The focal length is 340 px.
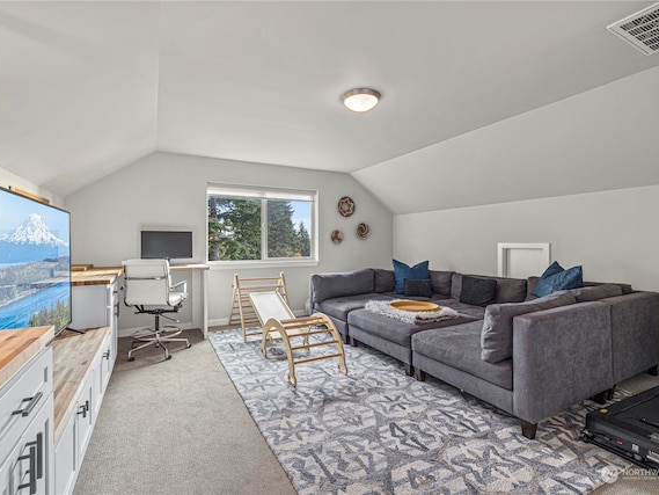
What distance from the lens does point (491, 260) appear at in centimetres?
492

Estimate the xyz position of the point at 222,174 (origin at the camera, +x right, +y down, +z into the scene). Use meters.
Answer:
(-1.60, -1.09, 5.07)

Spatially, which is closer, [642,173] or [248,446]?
[248,446]

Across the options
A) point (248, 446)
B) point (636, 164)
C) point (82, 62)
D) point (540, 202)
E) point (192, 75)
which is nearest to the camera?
point (82, 62)

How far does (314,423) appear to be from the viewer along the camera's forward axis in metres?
2.37

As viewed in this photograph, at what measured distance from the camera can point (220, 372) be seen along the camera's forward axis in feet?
10.7

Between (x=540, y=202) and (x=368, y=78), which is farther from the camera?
(x=540, y=202)

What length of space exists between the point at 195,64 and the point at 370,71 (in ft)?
4.10

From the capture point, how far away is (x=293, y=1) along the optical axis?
5.84 ft

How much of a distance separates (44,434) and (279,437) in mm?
1360

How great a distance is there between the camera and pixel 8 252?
1602 millimetres

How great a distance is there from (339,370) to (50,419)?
8.01 feet

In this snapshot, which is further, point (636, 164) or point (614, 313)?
point (636, 164)

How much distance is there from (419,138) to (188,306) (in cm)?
384

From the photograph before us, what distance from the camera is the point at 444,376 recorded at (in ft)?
9.22

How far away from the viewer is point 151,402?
2639mm

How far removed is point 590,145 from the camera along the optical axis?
338 cm

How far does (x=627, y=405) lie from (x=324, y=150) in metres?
3.83

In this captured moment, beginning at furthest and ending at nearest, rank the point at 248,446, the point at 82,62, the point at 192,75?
the point at 192,75 > the point at 248,446 > the point at 82,62

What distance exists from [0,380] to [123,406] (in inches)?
81.9

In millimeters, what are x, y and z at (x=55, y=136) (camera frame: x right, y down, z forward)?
(-1960, -793, 2372)

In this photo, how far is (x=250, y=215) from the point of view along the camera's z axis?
5445 mm

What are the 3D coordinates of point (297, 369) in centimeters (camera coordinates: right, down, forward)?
(-32, 119, 335)
